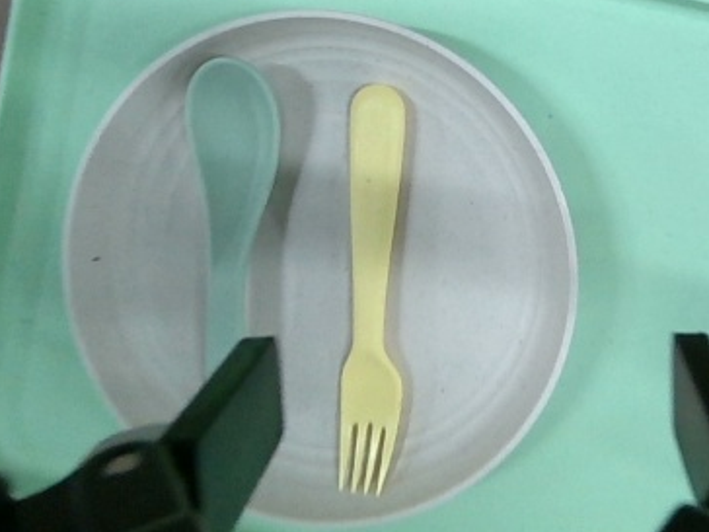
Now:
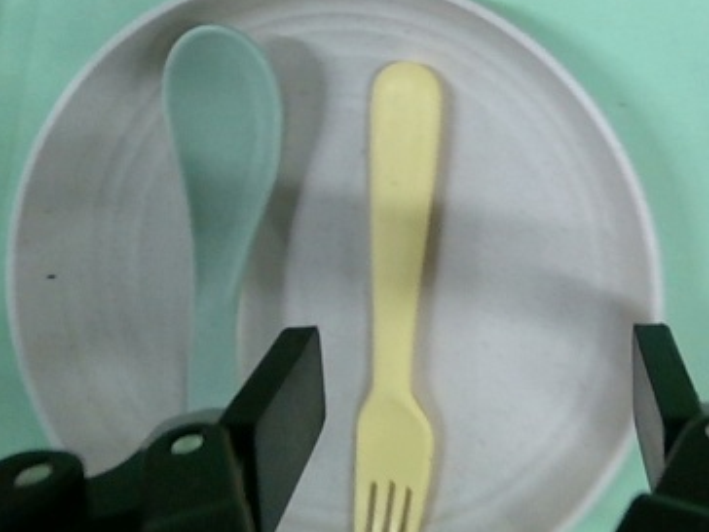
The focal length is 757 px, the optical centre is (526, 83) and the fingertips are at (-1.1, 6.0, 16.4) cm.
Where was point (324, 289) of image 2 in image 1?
[314, 267]
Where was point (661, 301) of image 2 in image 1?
[577, 273]
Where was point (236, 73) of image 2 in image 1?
[243, 95]
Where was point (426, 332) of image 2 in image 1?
[396, 300]
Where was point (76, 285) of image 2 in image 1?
[116, 265]
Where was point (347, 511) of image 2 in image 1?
[334, 449]
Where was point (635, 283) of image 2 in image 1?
[559, 259]
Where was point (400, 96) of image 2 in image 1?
[373, 112]
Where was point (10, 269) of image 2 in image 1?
[64, 254]
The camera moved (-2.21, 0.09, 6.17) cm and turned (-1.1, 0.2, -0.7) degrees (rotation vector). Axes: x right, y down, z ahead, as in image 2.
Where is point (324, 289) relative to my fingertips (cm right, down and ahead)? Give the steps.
Same point in image 1: (314, 267)
Lens distortion: small
Without the rotation = (314, 267) rotated by (1.1, -0.2, 0.7) degrees = (310, 249)
Disparity in y = 249 - 289 = -40 px
Pixels from centre = 249 - 83 = 166 px
Depth = (focal length * move down - pixels from centre * move ahead) / disparity = (757 * 0.09 - 166 * 6.17) / (-40) = (68.13 - 1024.22) / (-40) = -956.09 / (-40) = 23.9 cm
Right of the camera = (x - centre x) * depth / focal length = (324 - 526) * 23.9 / 757 = -6.4 cm
Down from the camera = (y - centre y) * depth / focal length = (289 - 83) * 23.9 / 757 = 6.5 cm
Offset = (right, down, depth) - fingertips = (-6.4, 6.5, 23.9) - (-1.1, 6.0, 16.4) = (-5.3, 0.5, 7.5) cm
If I closed now, would that point be between the fingertips? no
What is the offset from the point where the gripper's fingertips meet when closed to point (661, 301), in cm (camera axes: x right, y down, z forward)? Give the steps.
Same point in image 1: (577, 273)
Lens distortion: small
Without the rotation = (577, 273) rotated by (1.1, -0.2, 0.7) degrees = (572, 258)
Disparity in x = 572 - 661 = -89 px
Pixels from centre = 572 - 526 = 46 px
Depth = (focal length * move right - pixels from centre * move ahead) / disparity = (757 * (-2.21) - 46 * 6.17) / (-89) = (-1672.97 - 283.82) / (-89) = -1956.79 / (-89) = 22.0 cm
Right of the camera = (x - centre x) * depth / focal length = (661 - 526) * 22.0 / 757 = 3.9 cm
Down from the camera = (y - centre y) * depth / focal length = (301 - 83) * 22.0 / 757 = 6.3 cm
Offset = (right, down, depth) - fingertips = (3.9, 6.3, 22.0) - (-1.1, 6.0, 16.4) = (5.0, 0.3, 5.6) cm
If I closed now, would that point be between the fingertips? no
